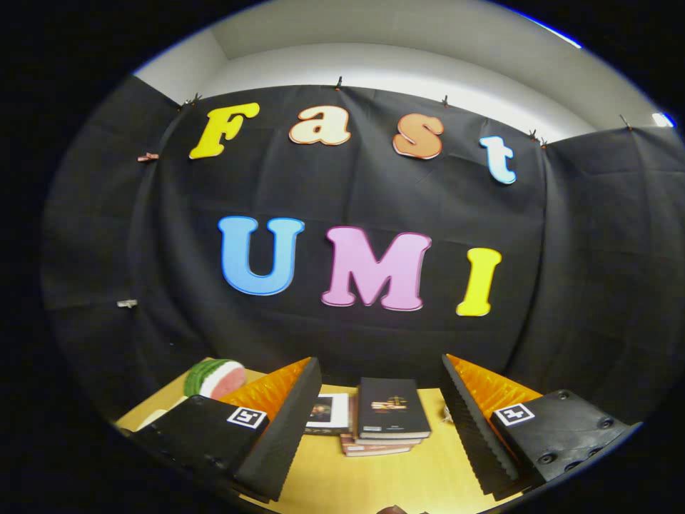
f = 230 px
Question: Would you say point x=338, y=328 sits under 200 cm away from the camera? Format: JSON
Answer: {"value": true}

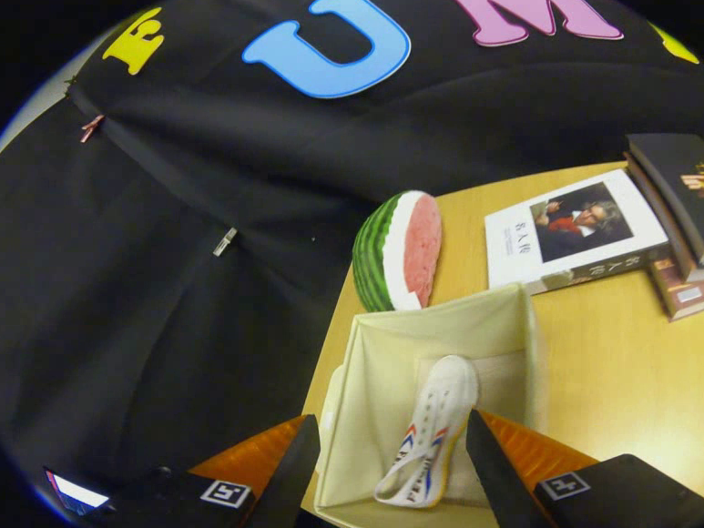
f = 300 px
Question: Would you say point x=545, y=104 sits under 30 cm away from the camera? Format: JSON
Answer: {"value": false}

